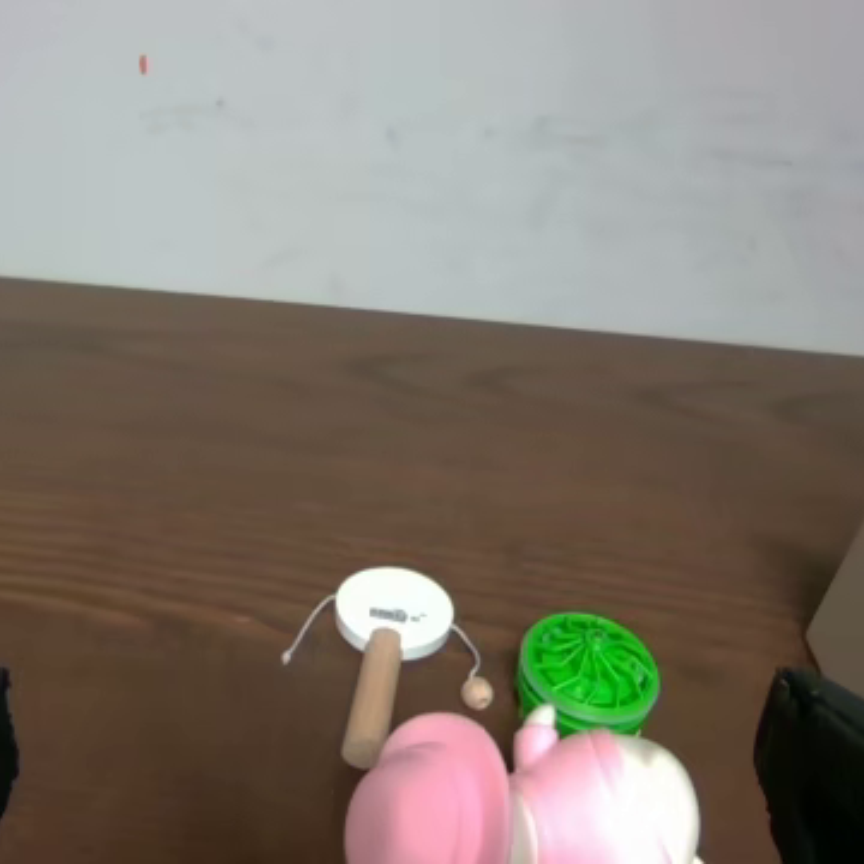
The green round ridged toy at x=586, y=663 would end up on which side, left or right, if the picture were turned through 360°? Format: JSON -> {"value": "right"}
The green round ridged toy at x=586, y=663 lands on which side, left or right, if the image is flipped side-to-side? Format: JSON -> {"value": "left"}
